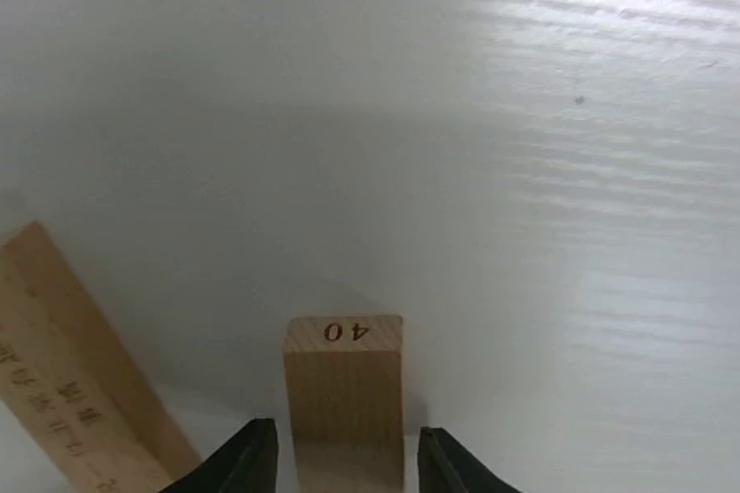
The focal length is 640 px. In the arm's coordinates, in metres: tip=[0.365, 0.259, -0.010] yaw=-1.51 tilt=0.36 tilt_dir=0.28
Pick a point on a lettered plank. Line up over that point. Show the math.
Lettered plank: pixel (51, 368)
Going straight down, the gripper lands at: (342, 436)
Gap right in the picture ≈ -0.062 m
Gap up in the picture ≈ 0.021 m
Picture right, in the arm's axes = (cos(yaw), sin(yaw)) = (cos(-1.51), sin(-1.51)) = (0.061, -0.998)
Picture up, in the arm's axes = (-sin(yaw), cos(yaw)) = (0.998, 0.061)
Move = gap right × picture right + gap up × picture up = -0.062 × (0.061, -0.998) + 0.021 × (0.998, 0.061) = (0.017, 0.063) m
Target = tip + move = (0.365, 0.259) + (0.017, 0.063) = (0.382, 0.322) m
Length of the move = √(0.017² + 0.063²) = 0.065 m
Lined up already (within 0.02 m)? 0.065 ≥ 0.02, so no
